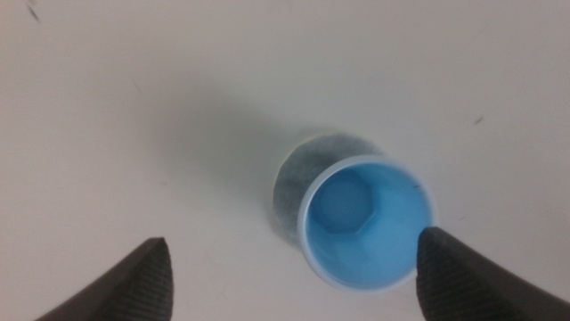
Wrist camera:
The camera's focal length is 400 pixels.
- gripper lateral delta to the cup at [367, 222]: Right by 2 in.
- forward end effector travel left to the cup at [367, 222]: 5 in.
